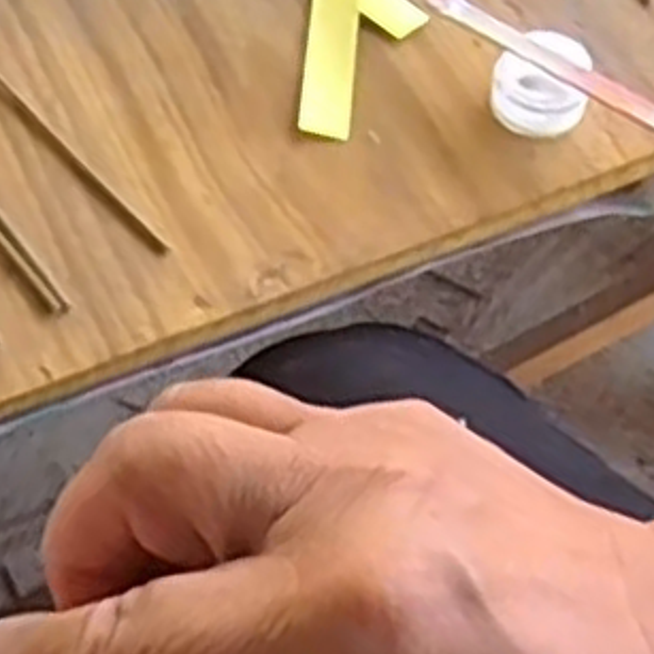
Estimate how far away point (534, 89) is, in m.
0.49
